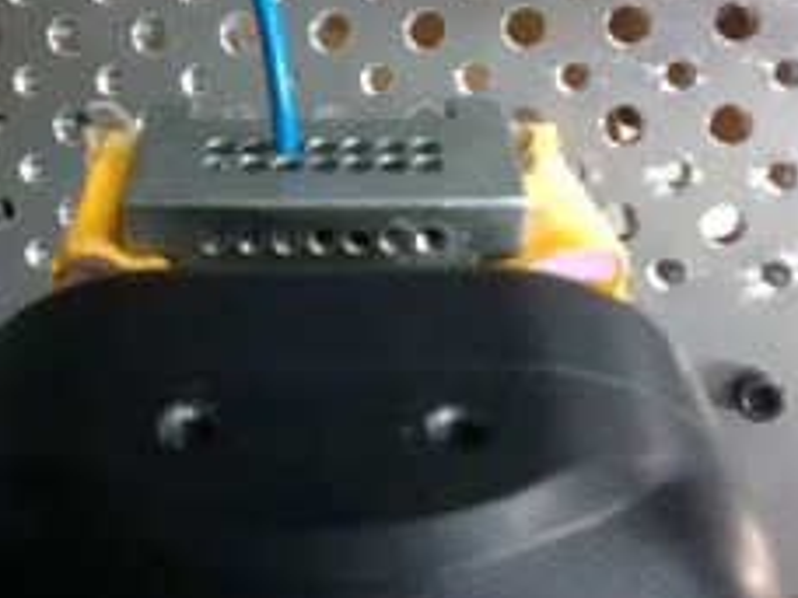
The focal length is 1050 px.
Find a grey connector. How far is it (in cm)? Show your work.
Position in the image: (397, 194)
Opposite edges: (131, 181), (519, 181)
Size in pixels = 519 - 131 = 388 px
Real size ≈ 4.3 cm
Distance = focal length * real size / size in pixels = 1050 * 4.3 / 388 = 11.6 cm
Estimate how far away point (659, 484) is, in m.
0.071
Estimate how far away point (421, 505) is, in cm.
6.8
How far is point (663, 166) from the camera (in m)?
0.213
